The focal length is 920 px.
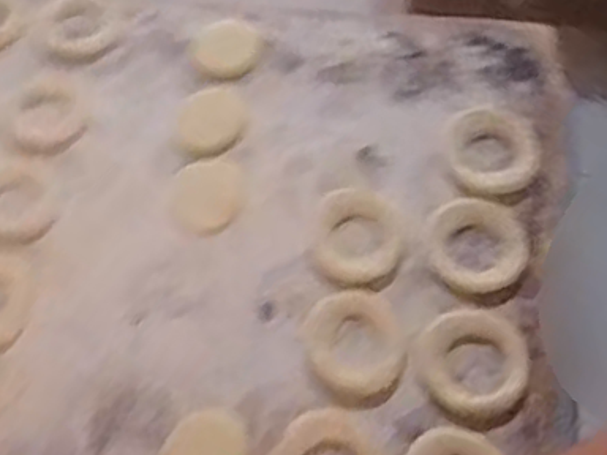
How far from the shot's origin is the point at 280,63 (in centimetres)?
72.5

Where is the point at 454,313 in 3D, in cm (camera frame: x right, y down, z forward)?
(9.9, 5.6, 59.9)

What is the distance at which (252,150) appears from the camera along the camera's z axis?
0.680 meters

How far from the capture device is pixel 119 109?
0.705 metres

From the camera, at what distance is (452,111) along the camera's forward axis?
68.8 centimetres

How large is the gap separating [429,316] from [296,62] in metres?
0.244

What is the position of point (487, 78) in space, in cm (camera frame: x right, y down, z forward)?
(14.3, -11.6, 69.9)

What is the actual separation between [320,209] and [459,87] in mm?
152

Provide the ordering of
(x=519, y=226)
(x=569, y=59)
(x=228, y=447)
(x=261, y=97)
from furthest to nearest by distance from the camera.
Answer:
(x=569, y=59)
(x=261, y=97)
(x=519, y=226)
(x=228, y=447)

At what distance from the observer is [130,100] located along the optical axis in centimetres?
70.8

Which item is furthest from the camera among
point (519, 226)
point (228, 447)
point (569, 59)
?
point (569, 59)

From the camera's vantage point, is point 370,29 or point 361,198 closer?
point 361,198

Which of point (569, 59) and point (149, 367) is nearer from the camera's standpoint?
point (149, 367)

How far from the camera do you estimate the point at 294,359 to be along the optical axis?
1.931ft

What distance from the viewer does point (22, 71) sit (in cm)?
73.3

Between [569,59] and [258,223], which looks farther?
[569,59]

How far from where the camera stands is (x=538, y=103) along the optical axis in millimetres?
680

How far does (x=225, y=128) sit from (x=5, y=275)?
0.187 meters

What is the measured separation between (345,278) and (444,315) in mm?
72

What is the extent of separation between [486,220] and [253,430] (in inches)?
8.50

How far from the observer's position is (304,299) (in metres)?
0.614

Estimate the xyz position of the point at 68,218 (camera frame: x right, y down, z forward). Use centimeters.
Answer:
(-16.8, -0.7, 66.9)

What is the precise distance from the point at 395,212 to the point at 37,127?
283 mm
